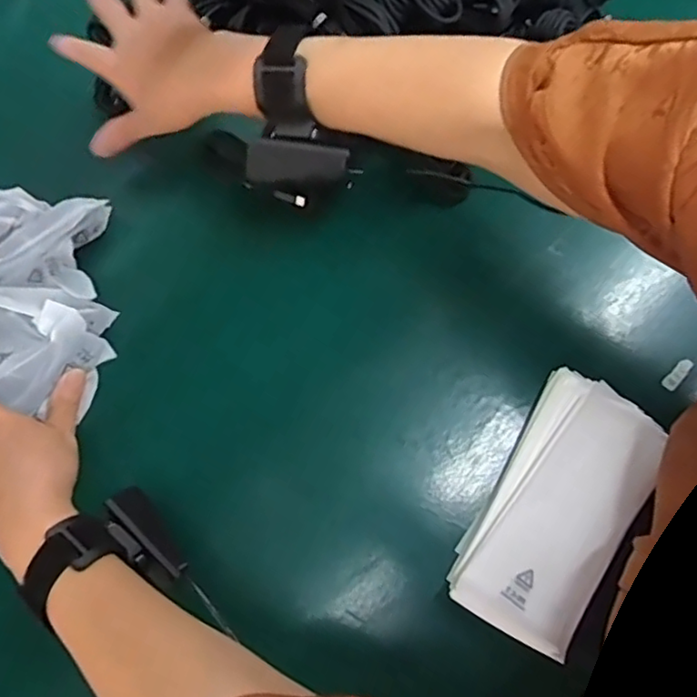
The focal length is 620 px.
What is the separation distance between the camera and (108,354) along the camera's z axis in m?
0.476

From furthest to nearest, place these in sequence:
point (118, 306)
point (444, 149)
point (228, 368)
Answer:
point (228, 368)
point (118, 306)
point (444, 149)

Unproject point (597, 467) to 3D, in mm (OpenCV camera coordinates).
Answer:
(178, 85, 444)

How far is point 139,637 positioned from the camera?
320mm

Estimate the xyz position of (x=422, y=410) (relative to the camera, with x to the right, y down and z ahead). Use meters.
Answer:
(0.079, 0.066, 0.658)

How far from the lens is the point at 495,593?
0.410 m

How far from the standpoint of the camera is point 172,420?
55.7cm

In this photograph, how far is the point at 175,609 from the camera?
1.149ft

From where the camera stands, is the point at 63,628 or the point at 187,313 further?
the point at 187,313

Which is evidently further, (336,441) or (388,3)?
(336,441)

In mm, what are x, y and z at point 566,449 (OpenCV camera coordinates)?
(157, 73, 448)

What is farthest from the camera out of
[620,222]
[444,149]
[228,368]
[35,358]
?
[228,368]

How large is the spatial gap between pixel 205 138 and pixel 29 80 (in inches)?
9.17

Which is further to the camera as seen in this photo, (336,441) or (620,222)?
(336,441)

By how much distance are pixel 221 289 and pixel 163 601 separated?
0.313 metres

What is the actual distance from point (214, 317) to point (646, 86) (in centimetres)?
41.3

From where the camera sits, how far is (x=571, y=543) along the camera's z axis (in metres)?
0.430

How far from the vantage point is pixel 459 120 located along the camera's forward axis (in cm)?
37.0

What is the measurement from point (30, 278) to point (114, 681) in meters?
0.286

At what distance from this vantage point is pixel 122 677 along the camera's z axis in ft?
1.049

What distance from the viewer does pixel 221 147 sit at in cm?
52.1

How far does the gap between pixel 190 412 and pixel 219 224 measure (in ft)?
0.572

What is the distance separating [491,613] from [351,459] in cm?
26.9
